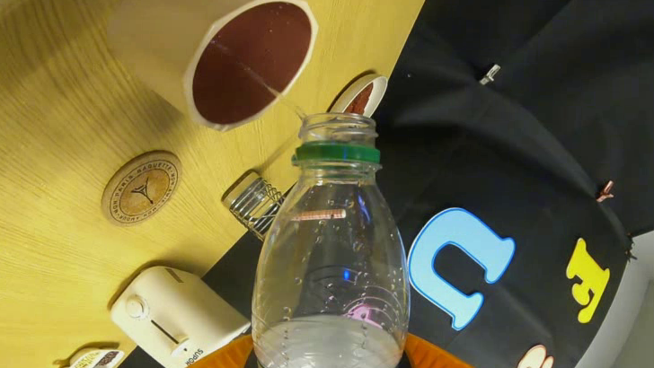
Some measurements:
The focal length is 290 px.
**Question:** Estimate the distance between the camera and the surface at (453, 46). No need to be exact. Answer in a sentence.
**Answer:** Its depth is about 0.85 m.

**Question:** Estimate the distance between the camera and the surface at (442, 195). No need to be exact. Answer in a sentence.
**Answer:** Its depth is about 0.78 m.

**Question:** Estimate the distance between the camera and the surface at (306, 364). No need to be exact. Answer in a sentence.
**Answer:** Its depth is about 0.08 m.

